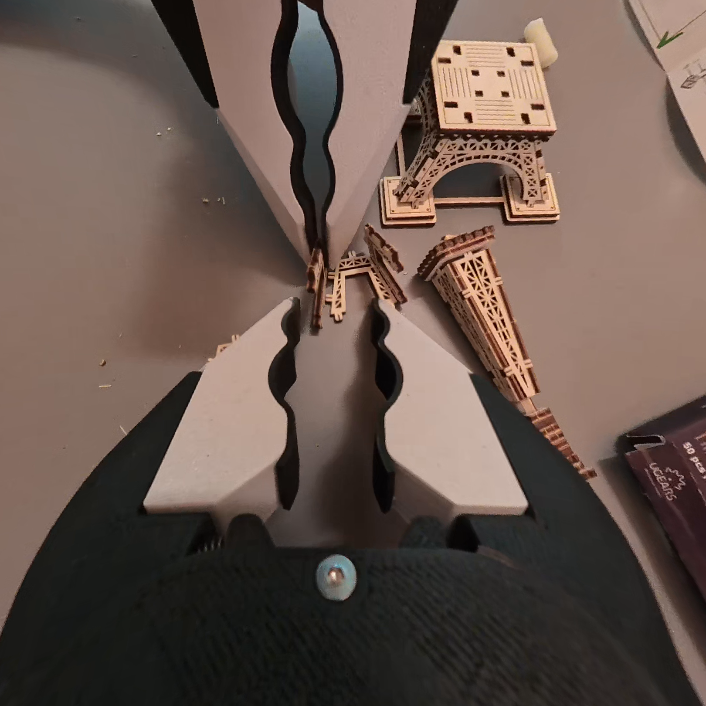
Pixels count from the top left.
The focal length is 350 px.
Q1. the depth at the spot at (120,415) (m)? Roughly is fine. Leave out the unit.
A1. 0.14

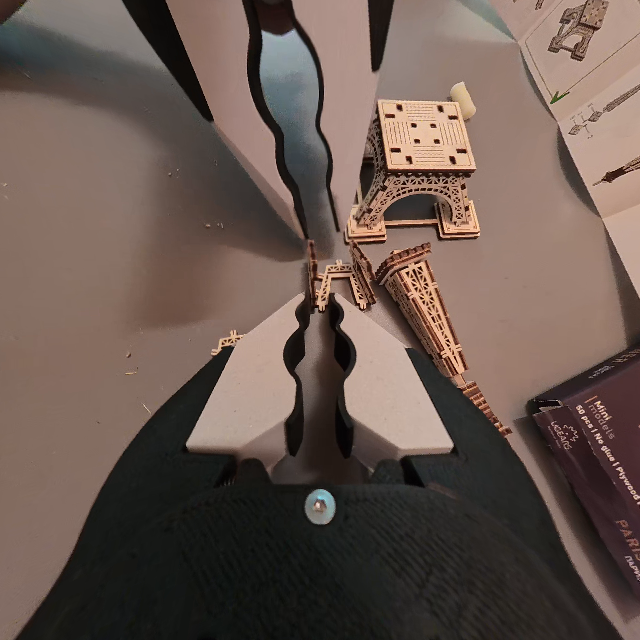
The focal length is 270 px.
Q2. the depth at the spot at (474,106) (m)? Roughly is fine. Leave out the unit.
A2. 0.19

